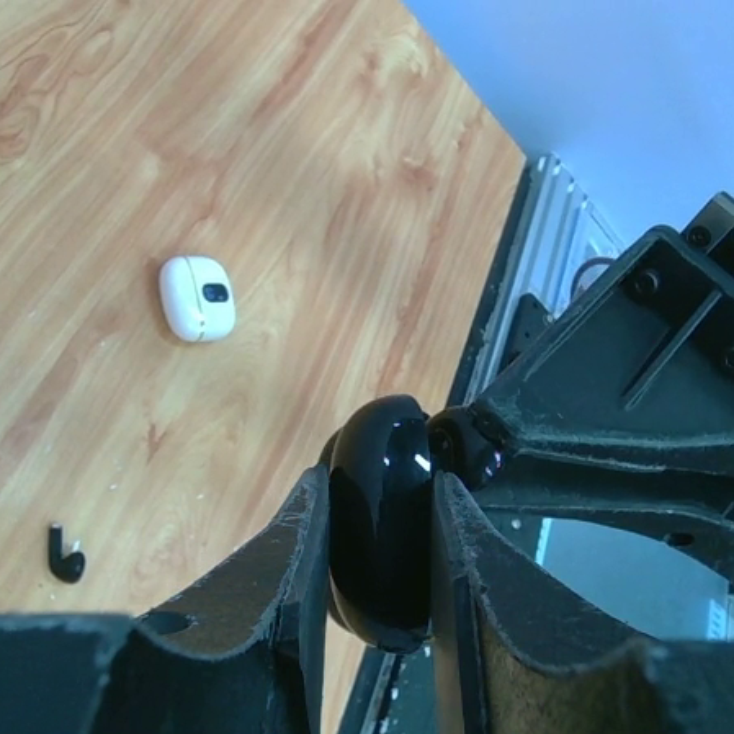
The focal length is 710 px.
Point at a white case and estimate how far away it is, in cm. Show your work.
Location: (196, 298)
Endpoints: (191, 255), (204, 343)
Span in the image = √((204 − 191)² + (343 − 255)²) = 89 px
Physical span ≈ 5.5 cm
Depth = focal length × physical span / span in the image = 710 × 5.5 / 89 = 43.9 cm
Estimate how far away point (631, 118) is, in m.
0.76
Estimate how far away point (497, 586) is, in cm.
9.1
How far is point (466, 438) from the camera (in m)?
0.15
